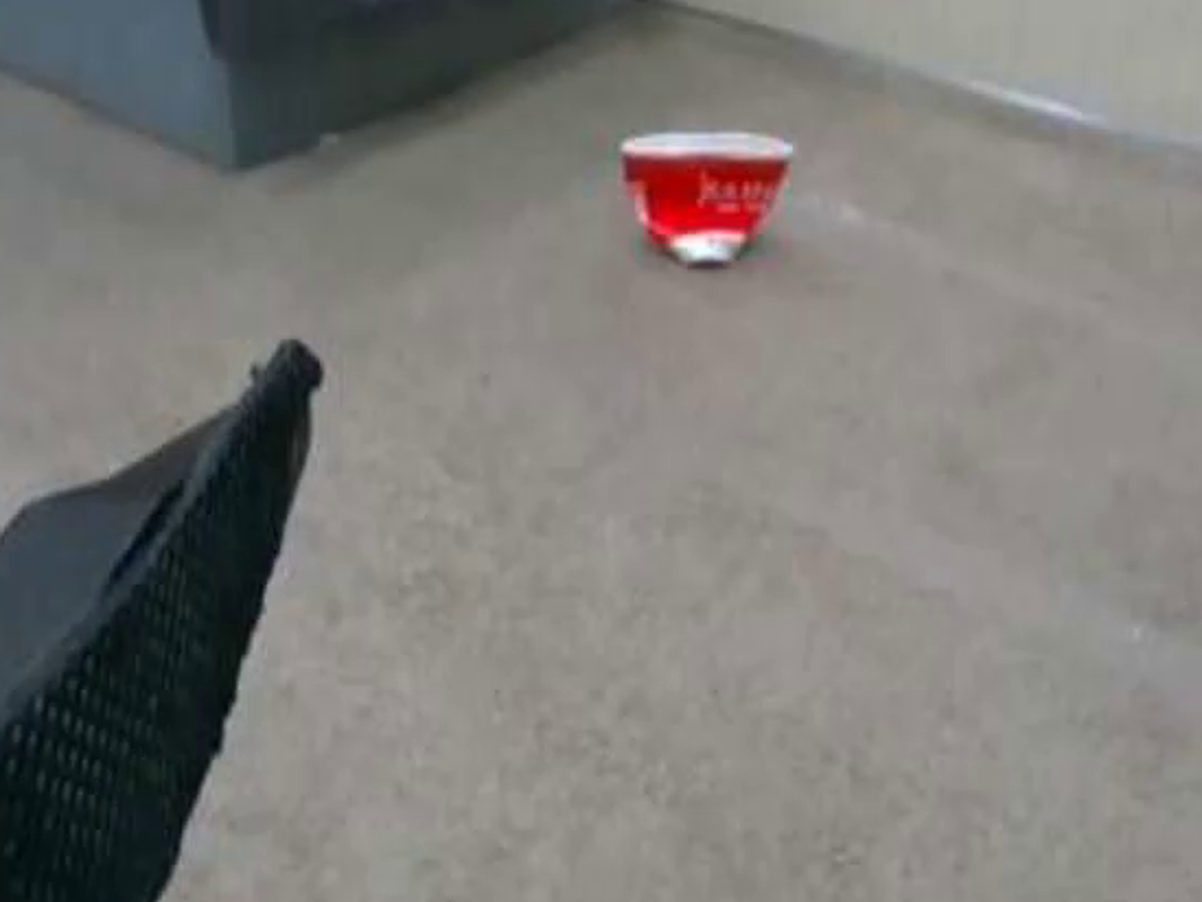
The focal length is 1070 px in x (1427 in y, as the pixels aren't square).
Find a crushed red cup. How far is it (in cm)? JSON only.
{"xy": [706, 189], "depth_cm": 97.3}
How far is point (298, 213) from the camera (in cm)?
101.6
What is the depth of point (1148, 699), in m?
0.621
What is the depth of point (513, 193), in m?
1.078
